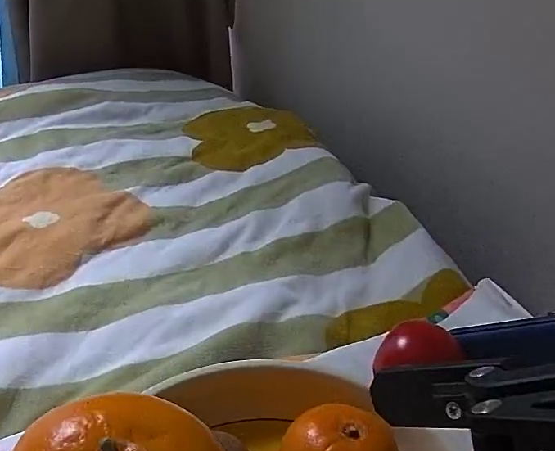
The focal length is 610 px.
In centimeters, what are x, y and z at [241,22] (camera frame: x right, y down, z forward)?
(-6.1, -47.9, 138.6)

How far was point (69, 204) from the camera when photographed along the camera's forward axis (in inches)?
31.78

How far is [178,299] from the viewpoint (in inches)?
26.38

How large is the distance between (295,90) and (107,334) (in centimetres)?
81.9

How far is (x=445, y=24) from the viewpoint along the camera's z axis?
35.91 inches

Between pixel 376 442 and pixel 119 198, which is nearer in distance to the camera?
pixel 376 442

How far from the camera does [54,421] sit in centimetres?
12.0

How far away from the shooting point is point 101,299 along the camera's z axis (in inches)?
25.90

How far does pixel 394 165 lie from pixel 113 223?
54.8cm

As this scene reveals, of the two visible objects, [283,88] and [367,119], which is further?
[283,88]

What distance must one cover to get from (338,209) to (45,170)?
0.434 metres

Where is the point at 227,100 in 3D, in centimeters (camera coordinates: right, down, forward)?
(-9.0, -24.8, 119.2)

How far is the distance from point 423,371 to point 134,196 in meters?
0.730

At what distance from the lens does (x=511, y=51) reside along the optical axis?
82.4cm

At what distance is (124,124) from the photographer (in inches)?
40.34

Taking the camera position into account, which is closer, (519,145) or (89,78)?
(519,145)

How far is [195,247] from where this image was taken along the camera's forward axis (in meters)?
0.760
